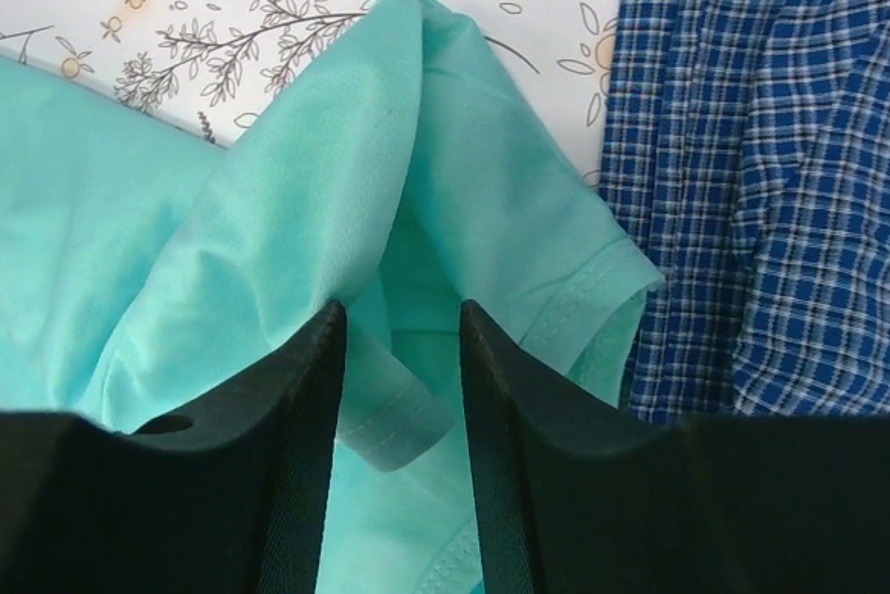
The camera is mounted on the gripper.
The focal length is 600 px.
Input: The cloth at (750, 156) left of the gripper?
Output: No
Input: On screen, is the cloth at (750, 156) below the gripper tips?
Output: No
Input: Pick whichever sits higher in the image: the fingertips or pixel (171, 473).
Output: The fingertips
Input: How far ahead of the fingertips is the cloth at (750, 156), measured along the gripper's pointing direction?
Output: 1.3 inches
